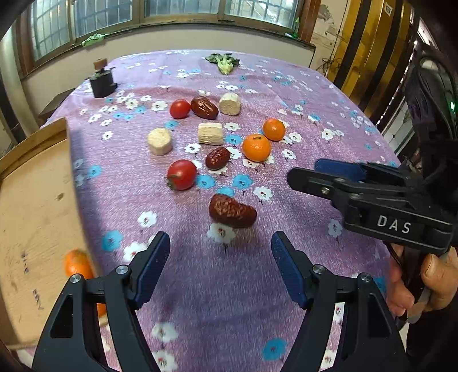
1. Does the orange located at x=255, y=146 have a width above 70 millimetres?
No.
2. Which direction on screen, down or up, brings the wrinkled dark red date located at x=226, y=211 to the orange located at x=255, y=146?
Up.
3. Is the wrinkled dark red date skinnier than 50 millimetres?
Yes.
